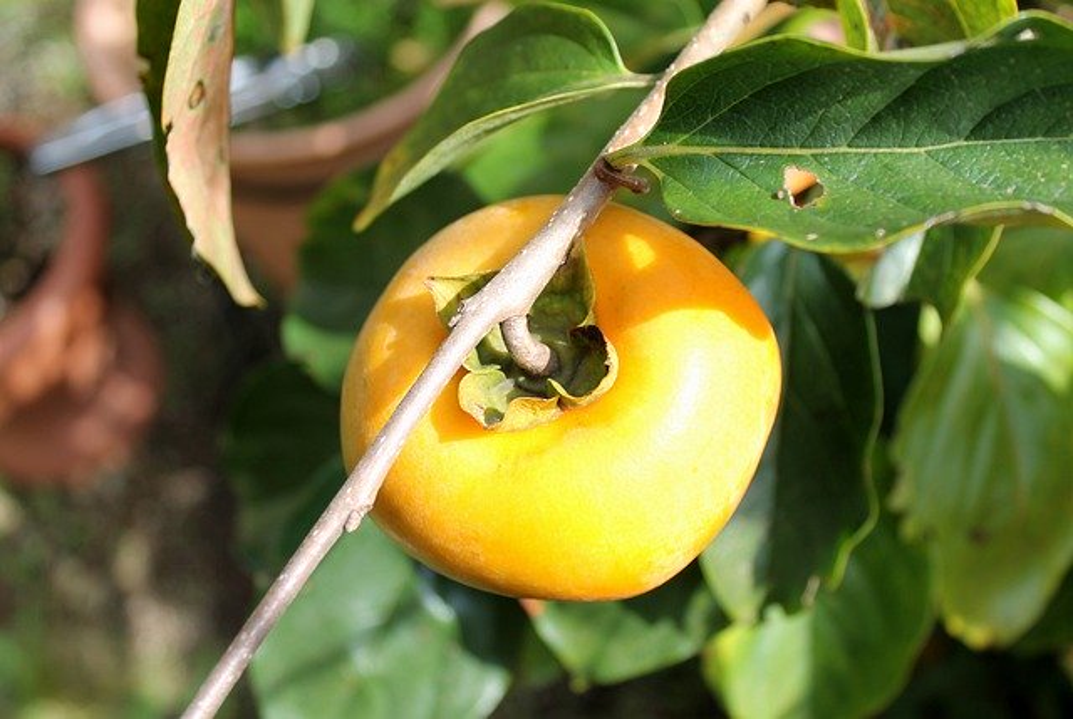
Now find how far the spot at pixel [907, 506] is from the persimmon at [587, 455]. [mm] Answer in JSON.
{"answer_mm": 208}
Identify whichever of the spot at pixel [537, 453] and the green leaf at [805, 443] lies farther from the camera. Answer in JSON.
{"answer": "green leaf at [805, 443]"}
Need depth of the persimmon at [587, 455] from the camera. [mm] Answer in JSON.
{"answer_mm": 305}
